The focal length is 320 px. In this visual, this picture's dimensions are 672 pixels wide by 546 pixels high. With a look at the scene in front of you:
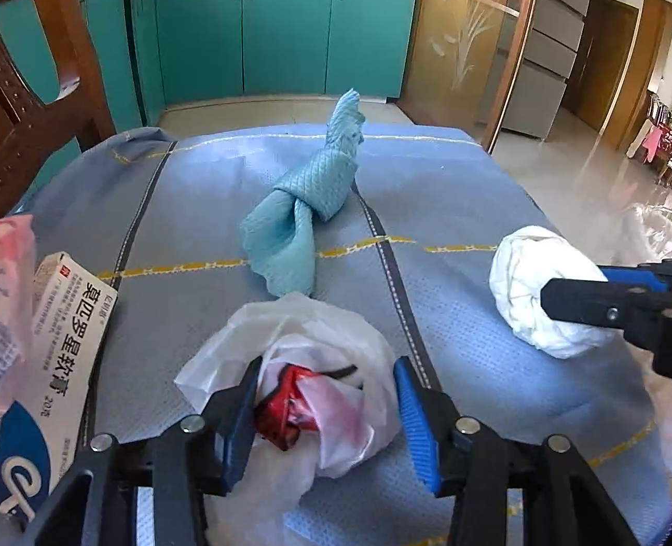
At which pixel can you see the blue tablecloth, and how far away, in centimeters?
(446,200), 22.8 centimeters

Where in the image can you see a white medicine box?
(53, 366)

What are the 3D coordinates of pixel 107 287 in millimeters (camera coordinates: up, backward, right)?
(-6, -136, -120)

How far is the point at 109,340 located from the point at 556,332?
21.9 centimetres

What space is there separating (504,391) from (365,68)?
172.4 centimetres

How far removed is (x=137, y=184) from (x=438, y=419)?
0.895 ft

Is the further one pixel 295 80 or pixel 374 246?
pixel 295 80

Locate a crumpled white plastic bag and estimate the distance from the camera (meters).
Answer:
(321, 347), 0.100 meters

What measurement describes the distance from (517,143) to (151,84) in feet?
6.542

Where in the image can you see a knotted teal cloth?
(302, 212)

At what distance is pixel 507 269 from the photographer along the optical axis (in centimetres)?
13.4

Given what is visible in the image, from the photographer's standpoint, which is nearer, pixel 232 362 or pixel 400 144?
pixel 232 362

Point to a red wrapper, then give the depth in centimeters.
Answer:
(285, 413), 9.1 centimeters

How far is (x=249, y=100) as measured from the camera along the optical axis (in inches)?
57.12

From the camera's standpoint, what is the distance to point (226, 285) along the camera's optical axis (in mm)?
163

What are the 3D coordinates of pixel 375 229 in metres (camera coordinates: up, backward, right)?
(0.026, -0.193, 0.024)

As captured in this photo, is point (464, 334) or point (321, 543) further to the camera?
point (464, 334)

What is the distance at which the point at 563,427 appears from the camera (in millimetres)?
114

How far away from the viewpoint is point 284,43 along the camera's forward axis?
1.246m

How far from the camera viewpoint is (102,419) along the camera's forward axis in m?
0.106

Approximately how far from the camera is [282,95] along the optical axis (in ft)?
4.821

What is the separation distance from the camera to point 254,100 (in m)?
1.446
